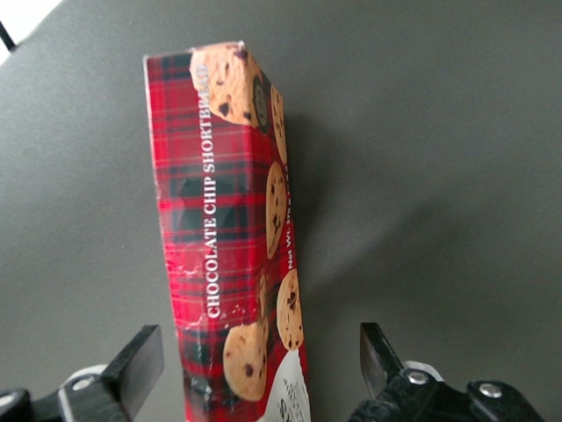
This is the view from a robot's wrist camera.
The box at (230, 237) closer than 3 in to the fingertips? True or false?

true

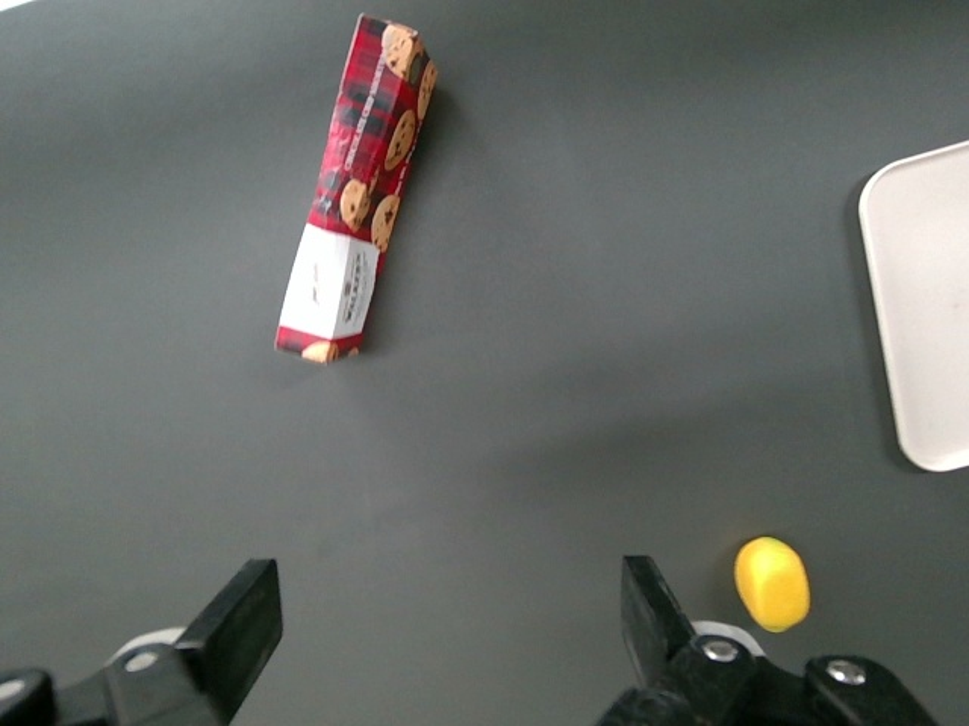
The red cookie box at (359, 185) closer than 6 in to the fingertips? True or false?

false

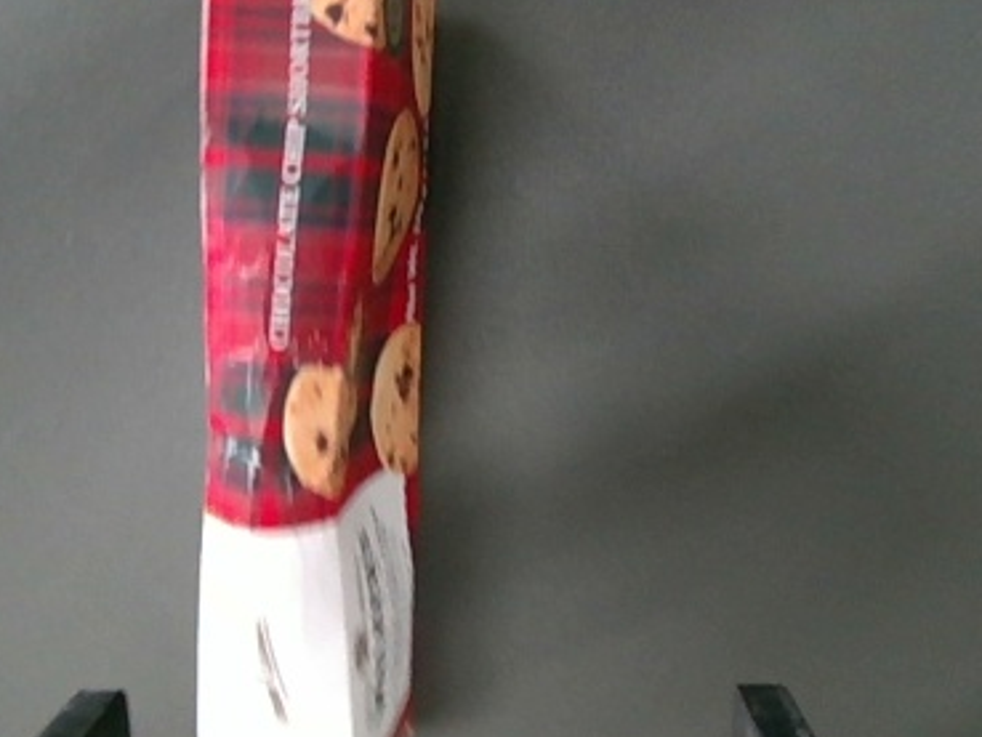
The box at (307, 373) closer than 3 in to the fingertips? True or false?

false

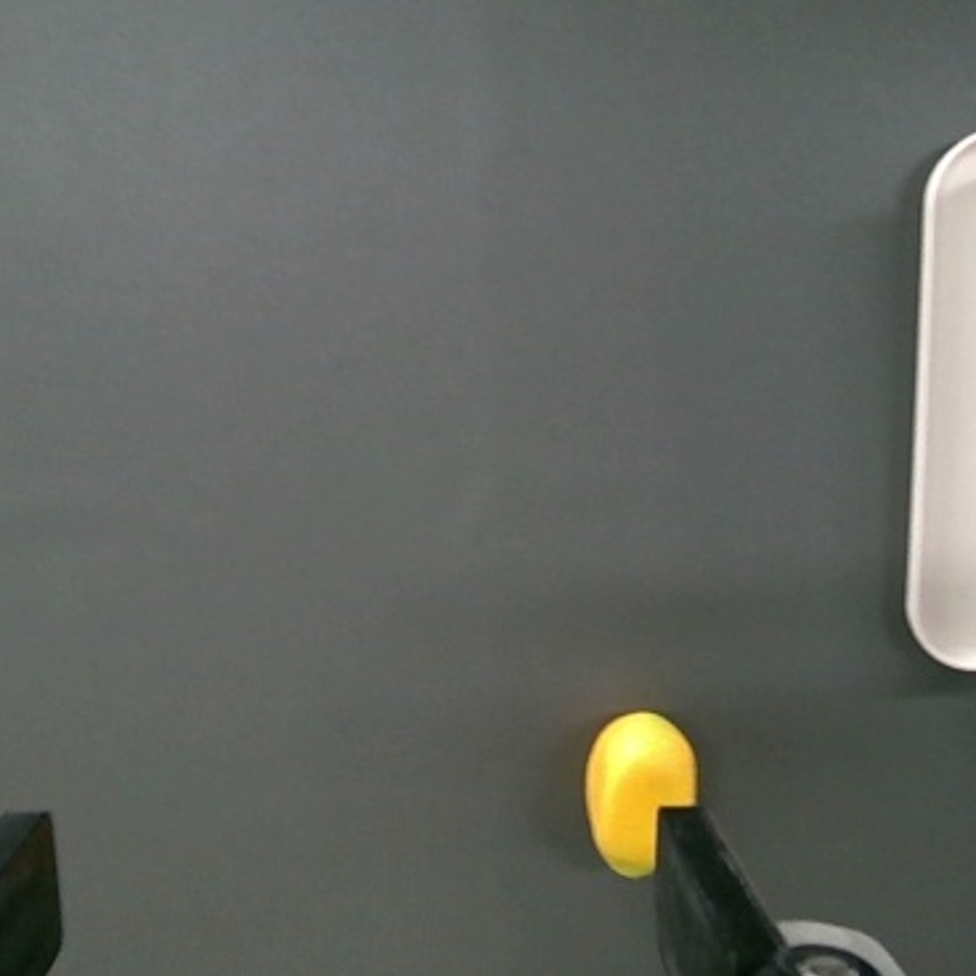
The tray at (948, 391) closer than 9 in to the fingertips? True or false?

false

